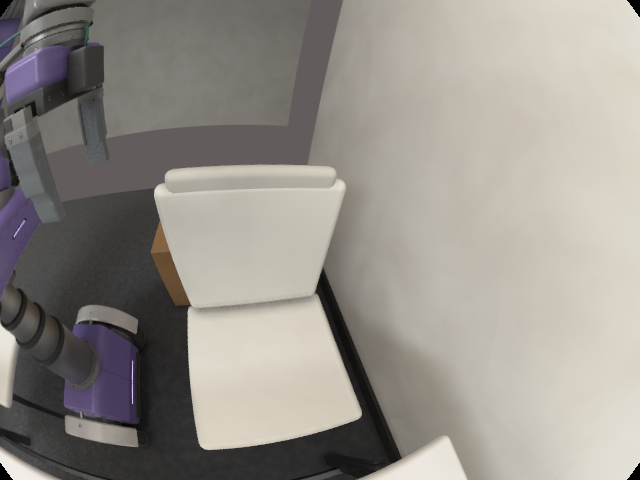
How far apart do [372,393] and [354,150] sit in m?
1.070

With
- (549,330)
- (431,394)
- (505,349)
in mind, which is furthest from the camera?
(431,394)

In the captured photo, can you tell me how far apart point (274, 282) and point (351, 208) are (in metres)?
0.508

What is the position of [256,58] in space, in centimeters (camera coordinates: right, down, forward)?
(-96.1, -274.8, 272.5)

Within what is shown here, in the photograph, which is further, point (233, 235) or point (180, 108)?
point (180, 108)

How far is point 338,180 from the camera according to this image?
20.07 inches

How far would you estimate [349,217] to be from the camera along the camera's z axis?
1.034m

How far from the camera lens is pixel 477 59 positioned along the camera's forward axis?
0.340m

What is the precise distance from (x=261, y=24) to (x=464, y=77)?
3.600 metres

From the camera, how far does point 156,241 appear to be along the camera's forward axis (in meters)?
0.851

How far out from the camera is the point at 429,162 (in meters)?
0.564

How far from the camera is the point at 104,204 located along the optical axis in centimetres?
148.8

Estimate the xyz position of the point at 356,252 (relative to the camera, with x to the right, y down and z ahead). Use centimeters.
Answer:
(15.6, 5.3, 99.6)

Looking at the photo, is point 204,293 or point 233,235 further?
point 204,293

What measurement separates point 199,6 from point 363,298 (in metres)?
4.123

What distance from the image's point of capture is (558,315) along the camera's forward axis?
0.253 meters

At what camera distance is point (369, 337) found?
0.921 m

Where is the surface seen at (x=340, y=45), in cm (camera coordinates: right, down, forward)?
(10.6, -101.0, 92.4)

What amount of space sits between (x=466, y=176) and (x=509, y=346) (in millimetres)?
396

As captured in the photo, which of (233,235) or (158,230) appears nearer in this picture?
(233,235)

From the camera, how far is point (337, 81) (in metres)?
1.009

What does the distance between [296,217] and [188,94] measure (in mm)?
3711

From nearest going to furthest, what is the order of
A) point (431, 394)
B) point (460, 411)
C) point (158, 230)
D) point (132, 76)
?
1. point (460, 411)
2. point (431, 394)
3. point (158, 230)
4. point (132, 76)
